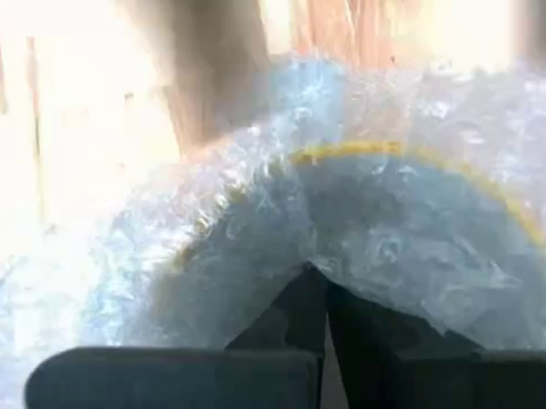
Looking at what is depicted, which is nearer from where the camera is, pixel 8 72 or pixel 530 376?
pixel 530 376

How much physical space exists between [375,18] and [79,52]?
0.144 m

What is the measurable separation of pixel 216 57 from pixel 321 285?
13.4cm

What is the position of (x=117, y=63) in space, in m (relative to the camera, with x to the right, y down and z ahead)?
(-0.074, -0.068, 0.180)

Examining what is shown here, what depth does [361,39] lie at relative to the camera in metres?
0.173

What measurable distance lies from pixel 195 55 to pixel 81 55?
0.181 feet

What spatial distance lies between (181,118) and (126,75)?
34mm

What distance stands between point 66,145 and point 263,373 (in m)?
0.179

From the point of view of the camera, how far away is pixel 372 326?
2.58 inches

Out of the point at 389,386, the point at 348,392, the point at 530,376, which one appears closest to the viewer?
the point at 530,376

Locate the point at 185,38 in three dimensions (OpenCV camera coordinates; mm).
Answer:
(-42, -80, 179)

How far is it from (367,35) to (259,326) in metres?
0.156

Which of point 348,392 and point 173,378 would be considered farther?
point 348,392

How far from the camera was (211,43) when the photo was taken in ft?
0.582

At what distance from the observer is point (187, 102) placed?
0.176 meters

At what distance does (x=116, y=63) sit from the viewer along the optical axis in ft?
0.590

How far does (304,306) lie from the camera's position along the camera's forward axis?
0.235 feet

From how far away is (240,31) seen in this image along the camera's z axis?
177mm

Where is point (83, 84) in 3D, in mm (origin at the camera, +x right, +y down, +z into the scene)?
(-91, -57, 180)

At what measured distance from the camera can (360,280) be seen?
0.086 meters

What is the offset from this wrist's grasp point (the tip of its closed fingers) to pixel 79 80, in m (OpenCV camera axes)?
(-0.108, -0.079, 0.071)

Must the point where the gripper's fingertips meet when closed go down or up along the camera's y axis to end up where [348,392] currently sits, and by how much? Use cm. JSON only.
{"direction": "down", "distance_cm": 2.3}

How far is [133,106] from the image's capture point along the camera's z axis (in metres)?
0.178

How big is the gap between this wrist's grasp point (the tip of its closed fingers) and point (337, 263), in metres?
0.012

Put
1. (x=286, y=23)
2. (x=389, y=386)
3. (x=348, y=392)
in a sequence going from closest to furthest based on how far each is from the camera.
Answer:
1. (x=389, y=386)
2. (x=348, y=392)
3. (x=286, y=23)

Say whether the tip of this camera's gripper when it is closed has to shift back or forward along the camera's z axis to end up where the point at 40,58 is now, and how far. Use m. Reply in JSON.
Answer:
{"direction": "forward", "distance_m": 0.073}

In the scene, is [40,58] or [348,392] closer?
[348,392]
